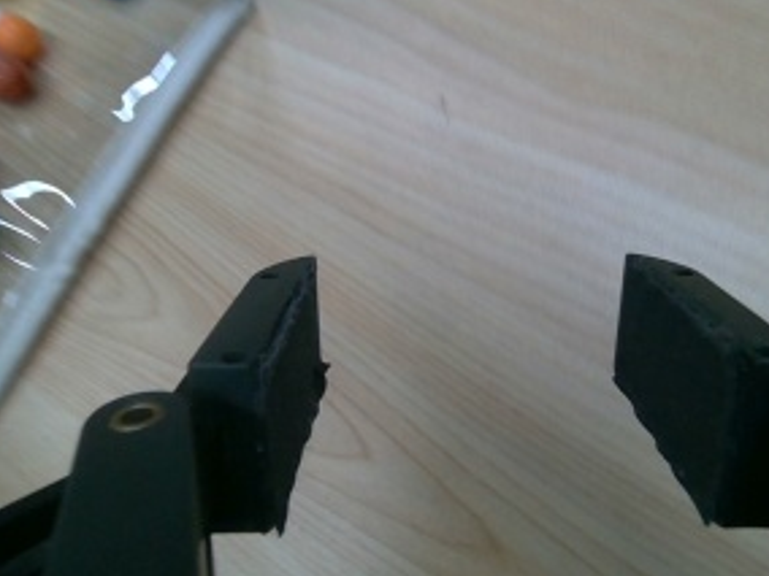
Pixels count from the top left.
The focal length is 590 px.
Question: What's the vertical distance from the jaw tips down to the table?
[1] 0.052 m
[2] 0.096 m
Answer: 1

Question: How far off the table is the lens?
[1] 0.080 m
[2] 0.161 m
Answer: 2

